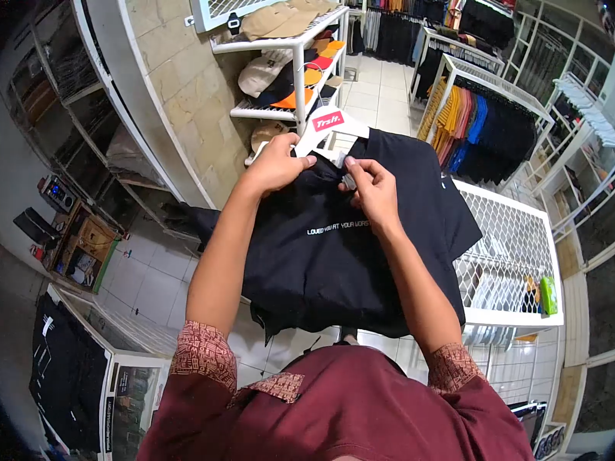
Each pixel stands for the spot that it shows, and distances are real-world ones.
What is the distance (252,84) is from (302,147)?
18.01 inches

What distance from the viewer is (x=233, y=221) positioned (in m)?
0.30

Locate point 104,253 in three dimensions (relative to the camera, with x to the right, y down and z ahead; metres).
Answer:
(-1.777, 0.205, 1.491)

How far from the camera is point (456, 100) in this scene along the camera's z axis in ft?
3.95

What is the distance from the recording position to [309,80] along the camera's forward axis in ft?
2.68

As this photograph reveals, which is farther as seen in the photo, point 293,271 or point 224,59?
point 224,59

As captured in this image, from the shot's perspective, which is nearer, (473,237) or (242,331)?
(473,237)

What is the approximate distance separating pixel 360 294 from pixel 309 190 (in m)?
0.22

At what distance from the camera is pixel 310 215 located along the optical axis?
1.480ft

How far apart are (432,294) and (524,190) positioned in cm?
297.0

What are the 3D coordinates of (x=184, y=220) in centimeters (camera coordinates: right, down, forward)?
(-65.6, -5.4, 114.7)

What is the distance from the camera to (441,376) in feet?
0.86

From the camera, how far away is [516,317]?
1.222ft

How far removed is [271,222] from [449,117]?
1540 mm

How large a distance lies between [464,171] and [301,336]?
1919 mm

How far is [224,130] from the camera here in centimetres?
75.6

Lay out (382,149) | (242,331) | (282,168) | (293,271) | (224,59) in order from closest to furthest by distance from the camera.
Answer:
(282,168) < (382,149) < (293,271) < (224,59) < (242,331)

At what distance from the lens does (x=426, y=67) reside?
2.00 m

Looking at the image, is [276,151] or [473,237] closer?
[276,151]

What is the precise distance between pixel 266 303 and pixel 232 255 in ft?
0.82

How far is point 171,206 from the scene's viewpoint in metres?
1.10

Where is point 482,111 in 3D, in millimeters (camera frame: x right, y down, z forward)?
(1248, -859, 1191)

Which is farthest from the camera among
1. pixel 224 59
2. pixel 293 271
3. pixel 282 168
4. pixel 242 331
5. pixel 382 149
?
pixel 242 331
